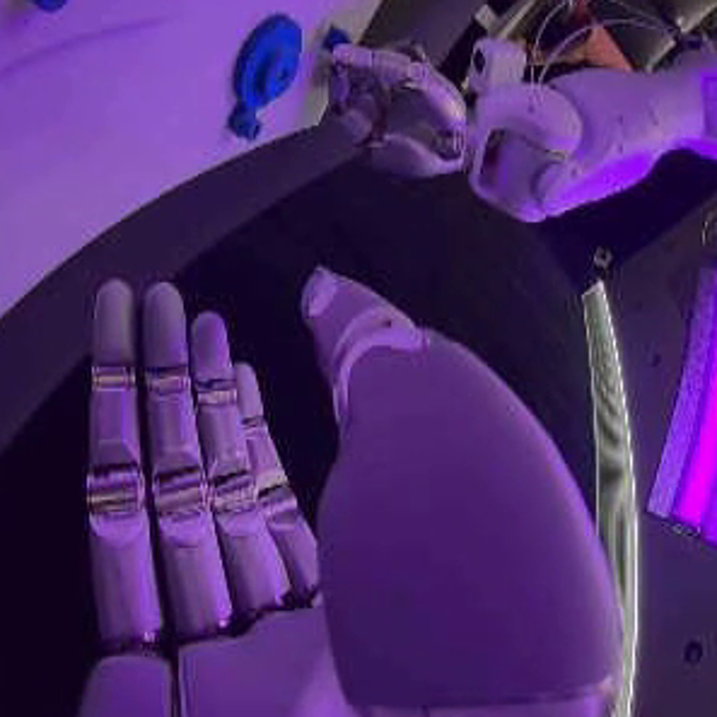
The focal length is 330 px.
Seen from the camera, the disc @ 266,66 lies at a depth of 19.5 centimeters.
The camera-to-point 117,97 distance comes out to 12.3 centimeters.
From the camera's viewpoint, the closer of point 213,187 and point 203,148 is point 203,148.
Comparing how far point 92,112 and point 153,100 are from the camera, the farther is point 153,100.
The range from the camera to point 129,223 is 20.3 centimeters.
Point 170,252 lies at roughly 28.3 centimeters from the camera.
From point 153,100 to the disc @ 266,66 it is 8.4 centimeters.
